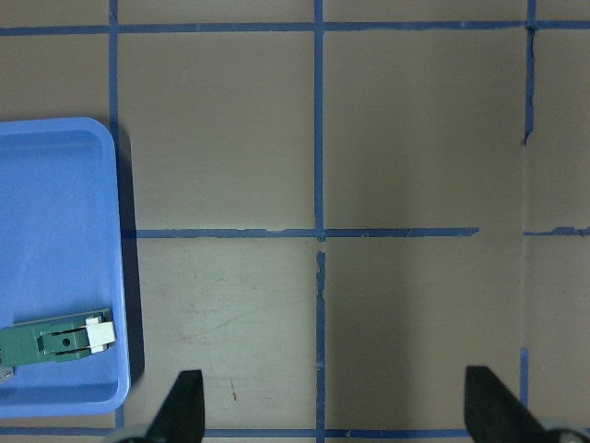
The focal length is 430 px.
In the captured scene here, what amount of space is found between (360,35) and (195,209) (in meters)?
0.279

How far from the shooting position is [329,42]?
495mm

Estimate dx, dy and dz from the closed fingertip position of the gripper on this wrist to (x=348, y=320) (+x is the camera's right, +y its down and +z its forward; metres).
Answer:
(0.047, 0.060, 0.345)

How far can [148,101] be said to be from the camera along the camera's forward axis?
50.1 centimetres

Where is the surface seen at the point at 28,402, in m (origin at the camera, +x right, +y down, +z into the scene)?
(-0.315, 0.212, 0.492)

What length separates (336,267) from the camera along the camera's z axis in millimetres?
504

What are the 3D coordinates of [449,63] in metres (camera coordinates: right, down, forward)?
(0.174, -0.182, 0.494)

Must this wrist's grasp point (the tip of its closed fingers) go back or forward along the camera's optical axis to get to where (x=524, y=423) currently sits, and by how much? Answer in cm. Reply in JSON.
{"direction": "back", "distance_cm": 5.0}

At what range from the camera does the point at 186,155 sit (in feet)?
1.648

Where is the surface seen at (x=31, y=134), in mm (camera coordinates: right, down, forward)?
(-304, -98, 483)

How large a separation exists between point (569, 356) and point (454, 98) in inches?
13.18

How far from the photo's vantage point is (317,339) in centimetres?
50.7

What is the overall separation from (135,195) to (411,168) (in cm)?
32.7

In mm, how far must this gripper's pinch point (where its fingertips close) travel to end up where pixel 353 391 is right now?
381

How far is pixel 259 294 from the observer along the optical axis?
506mm

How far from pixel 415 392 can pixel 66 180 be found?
48.4 centimetres

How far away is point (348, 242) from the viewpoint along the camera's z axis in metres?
0.503

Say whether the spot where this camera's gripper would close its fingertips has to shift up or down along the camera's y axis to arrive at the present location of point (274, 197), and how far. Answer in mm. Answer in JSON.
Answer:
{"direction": "up", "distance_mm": 85}

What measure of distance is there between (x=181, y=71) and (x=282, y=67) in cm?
11.9

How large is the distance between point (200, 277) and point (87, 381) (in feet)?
0.612

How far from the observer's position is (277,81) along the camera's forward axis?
1.632 ft

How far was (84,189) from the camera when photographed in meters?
0.503
